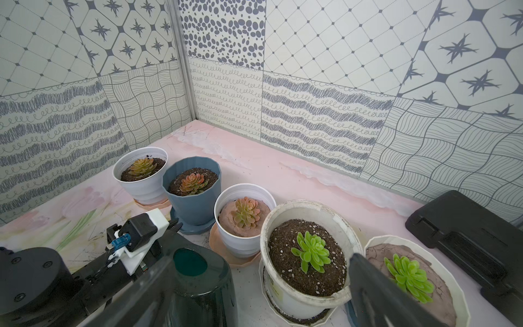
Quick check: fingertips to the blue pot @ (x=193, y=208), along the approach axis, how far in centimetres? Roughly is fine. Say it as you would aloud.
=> Twenty-six centimetres.
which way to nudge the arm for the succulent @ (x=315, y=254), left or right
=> Right.
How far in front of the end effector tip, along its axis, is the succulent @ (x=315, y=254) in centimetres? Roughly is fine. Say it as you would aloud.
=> Fourteen centimetres.
